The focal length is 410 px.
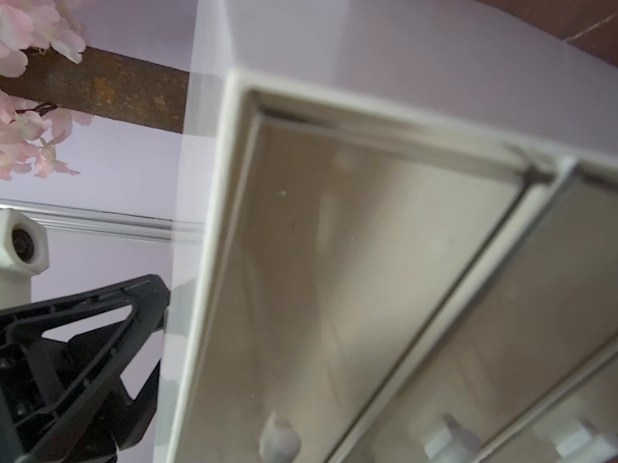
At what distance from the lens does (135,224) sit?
0.747m

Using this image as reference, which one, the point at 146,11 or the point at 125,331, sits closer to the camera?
the point at 125,331

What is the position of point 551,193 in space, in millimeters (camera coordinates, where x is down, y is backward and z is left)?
(-5, -70, -37)

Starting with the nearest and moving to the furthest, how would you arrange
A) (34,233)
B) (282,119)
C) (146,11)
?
(282,119), (34,233), (146,11)

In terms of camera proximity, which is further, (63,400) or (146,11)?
(146,11)

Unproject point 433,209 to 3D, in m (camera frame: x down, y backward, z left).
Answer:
(-0.003, -0.068, -0.019)

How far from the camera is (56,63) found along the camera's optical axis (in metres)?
0.316

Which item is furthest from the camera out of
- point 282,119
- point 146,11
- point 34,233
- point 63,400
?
point 146,11

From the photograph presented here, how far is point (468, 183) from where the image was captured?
67 mm

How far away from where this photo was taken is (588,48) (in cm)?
18.3

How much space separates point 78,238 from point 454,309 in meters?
0.771

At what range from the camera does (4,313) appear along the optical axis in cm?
16.2

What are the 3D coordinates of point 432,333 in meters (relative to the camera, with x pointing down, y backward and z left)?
(0.020, -0.086, -0.025)

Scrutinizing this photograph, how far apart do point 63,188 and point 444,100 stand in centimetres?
75.5

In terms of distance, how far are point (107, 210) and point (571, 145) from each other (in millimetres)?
784

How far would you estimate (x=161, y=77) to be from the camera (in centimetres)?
35.8

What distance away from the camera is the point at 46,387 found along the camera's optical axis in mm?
152

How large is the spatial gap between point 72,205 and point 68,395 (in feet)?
2.179

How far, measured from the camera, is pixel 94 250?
0.709 m

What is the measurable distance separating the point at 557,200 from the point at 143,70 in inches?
14.12

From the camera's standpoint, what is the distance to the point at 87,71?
1.087 feet

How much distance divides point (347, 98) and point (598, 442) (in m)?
0.126

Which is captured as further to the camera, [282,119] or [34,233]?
[34,233]
